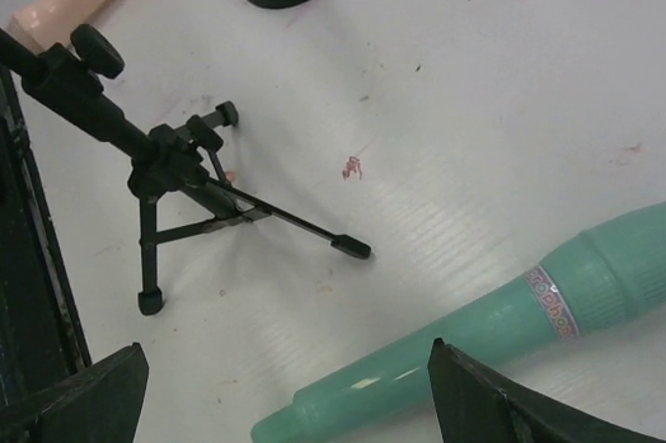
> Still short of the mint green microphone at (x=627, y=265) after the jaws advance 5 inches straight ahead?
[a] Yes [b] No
[b]
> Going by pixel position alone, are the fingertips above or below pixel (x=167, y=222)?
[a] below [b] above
[a]
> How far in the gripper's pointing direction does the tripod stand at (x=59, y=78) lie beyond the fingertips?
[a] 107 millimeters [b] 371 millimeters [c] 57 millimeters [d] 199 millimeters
[a]
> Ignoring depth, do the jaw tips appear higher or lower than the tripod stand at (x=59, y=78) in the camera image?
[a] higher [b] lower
[b]
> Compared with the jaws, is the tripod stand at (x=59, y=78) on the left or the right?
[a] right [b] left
[b]
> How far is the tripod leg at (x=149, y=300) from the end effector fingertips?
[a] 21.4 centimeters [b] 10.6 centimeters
[a]
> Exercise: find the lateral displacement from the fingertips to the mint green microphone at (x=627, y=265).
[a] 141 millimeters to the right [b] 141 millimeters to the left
[a]
